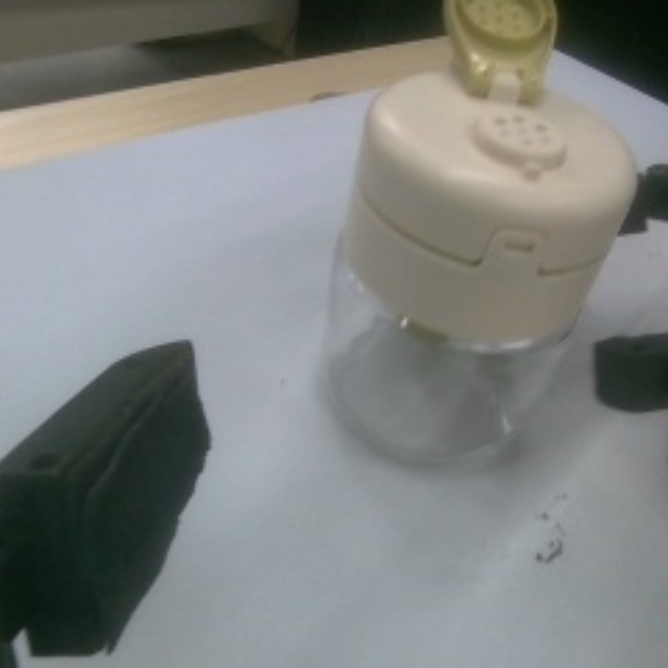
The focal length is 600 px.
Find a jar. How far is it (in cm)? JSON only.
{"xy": [463, 293], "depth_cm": 16.0}
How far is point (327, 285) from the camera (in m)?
0.28
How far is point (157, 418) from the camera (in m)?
0.08
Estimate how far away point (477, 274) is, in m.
0.16
